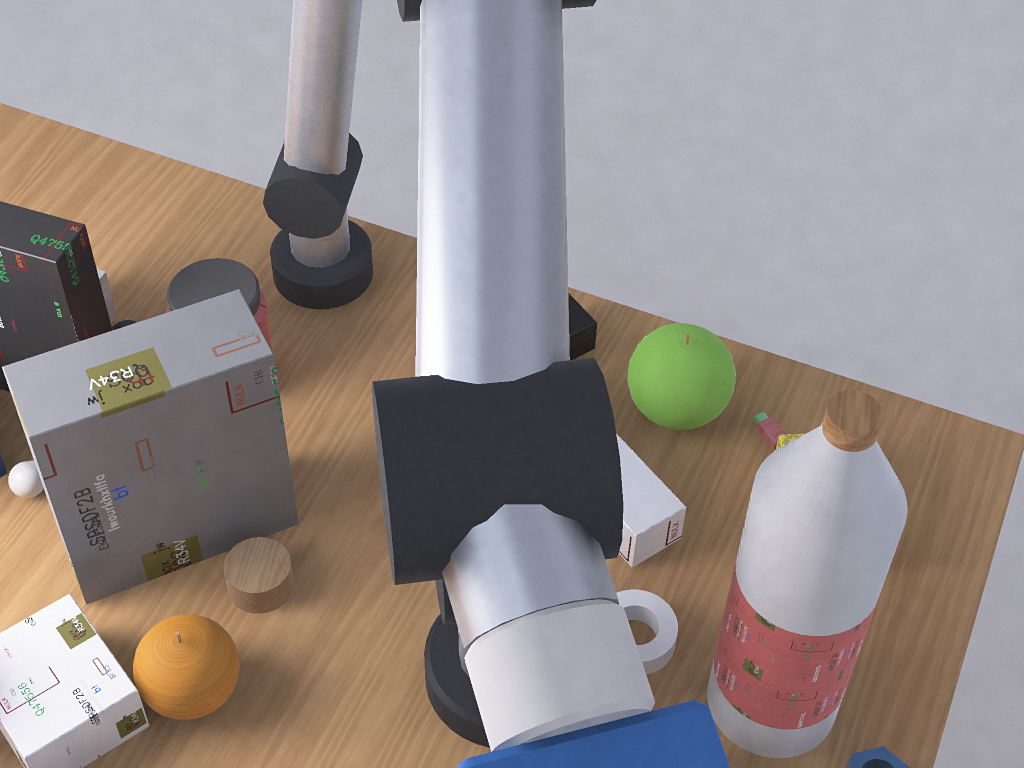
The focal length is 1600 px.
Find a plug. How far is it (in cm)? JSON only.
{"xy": [768, 429], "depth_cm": 122.8}
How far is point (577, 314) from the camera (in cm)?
127.1
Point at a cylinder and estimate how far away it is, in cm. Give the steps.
Location: (259, 575)
Endpoints: (252, 538), (265, 612)
Size in the image = sqrt((265 - 252)^2 + (612 - 538)^2) = 75 px
Actual size ≈ 5.3 cm
Depth = focal length * actual size / size in the image = 1600 * 5.3 / 75 = 113.1 cm
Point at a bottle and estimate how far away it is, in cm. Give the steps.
Location: (806, 581)
Endpoints: (739, 549), (878, 596)
Size in the image = sqrt((878 - 739)^2 + (596 - 549)^2) = 147 px
Actual size ≈ 8.5 cm
Depth = focal length * actual size / size in the image = 1600 * 8.5 / 147 = 92.5 cm
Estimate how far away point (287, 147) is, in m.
1.21
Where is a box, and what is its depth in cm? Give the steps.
Location: (158, 442)
Endpoints: (43, 486), (280, 404)
Size in the image = sqrt((280 - 43)^2 + (486 - 404)^2) = 251 px
Actual size ≈ 16.1 cm
Depth = focal length * actual size / size in the image = 1600 * 16.1 / 251 = 102.6 cm
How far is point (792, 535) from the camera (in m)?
0.89
